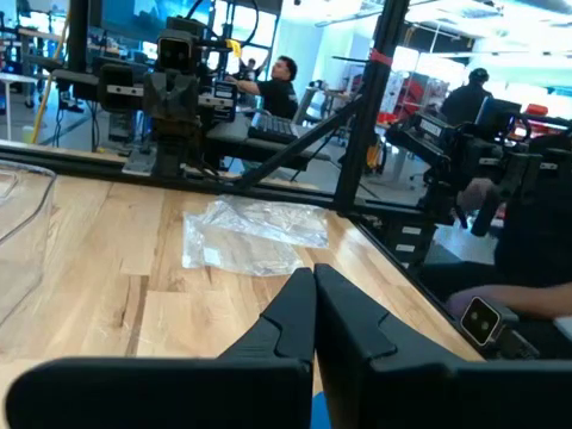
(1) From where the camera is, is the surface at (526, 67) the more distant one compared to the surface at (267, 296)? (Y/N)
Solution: Y
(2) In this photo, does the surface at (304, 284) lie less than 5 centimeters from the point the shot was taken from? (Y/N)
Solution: N
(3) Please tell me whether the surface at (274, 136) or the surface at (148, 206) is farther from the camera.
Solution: surface at (274, 136)
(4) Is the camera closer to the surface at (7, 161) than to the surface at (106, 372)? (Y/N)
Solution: N
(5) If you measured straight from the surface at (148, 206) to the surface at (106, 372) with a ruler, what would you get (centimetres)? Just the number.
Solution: 62
